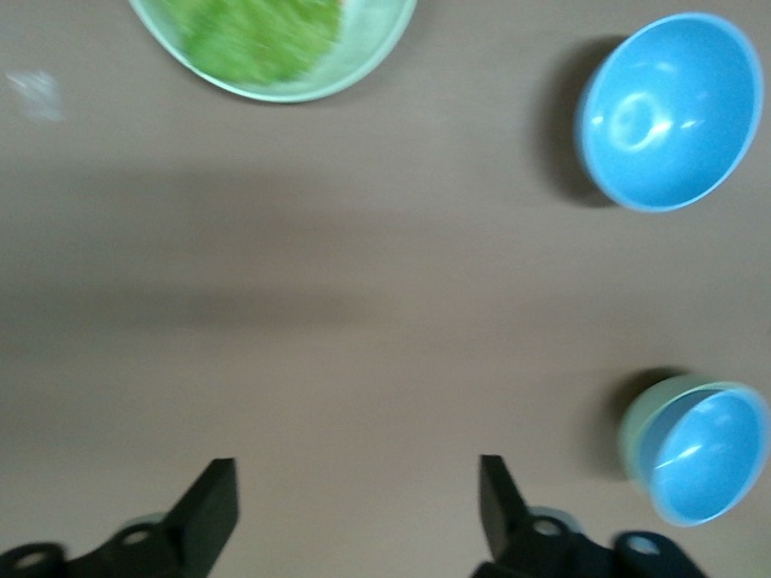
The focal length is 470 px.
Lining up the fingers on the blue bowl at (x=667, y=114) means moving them 9.4 inches right and 7.5 inches up.
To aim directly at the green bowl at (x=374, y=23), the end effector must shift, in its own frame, up.
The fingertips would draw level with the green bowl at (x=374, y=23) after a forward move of 7.6 inches.
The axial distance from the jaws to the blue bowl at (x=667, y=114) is 9.2 inches.
